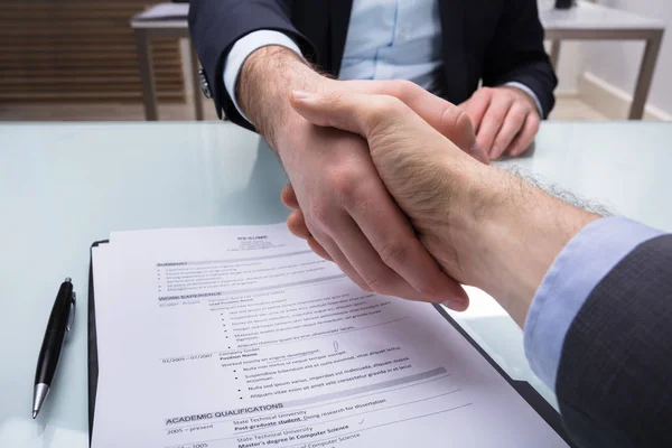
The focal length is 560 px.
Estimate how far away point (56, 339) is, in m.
0.427
